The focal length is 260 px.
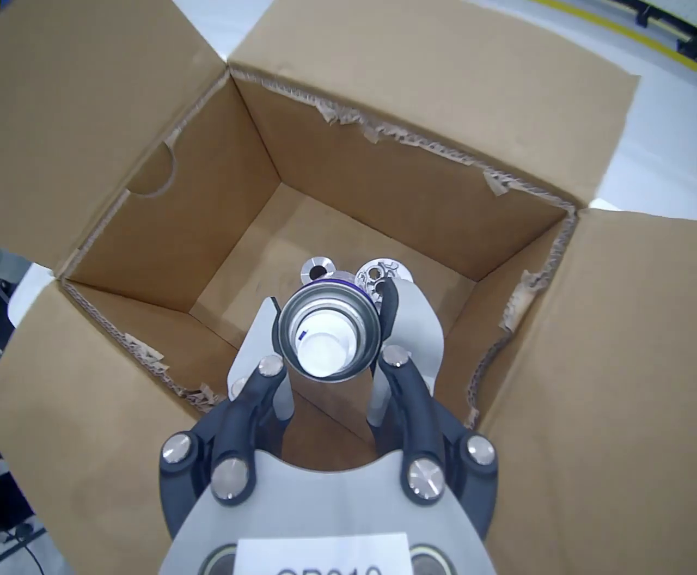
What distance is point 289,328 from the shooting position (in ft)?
0.33

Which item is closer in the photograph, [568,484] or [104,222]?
[568,484]

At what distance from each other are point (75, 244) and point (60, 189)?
0.138ft

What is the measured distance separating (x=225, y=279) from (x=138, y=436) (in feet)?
0.71

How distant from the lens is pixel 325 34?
8.30 inches

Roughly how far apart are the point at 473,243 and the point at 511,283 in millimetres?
63

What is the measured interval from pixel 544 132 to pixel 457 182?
6.5cm

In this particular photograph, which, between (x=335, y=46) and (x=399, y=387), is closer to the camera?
(x=399, y=387)

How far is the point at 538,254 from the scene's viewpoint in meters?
0.17

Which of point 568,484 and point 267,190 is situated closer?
point 568,484

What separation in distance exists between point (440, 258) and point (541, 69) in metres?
0.19

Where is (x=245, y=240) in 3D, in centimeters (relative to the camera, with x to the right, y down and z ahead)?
(-12.7, -5.8, 35.2)

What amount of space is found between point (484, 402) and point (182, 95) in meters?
0.32

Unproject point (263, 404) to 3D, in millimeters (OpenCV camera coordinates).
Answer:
(-23, 36, 79)

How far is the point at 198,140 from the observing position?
231 millimetres

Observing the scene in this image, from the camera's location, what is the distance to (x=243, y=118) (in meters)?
0.26

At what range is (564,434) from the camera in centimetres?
11.5

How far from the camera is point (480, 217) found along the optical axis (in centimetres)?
20.7

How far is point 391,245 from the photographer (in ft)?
1.08

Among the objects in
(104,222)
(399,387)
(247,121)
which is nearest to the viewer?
(399,387)

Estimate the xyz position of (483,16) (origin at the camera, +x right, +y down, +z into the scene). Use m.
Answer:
(0.117, -0.218, 0.189)

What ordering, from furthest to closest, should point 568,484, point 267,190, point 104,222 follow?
point 267,190
point 104,222
point 568,484

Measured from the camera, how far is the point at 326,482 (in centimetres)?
6.0
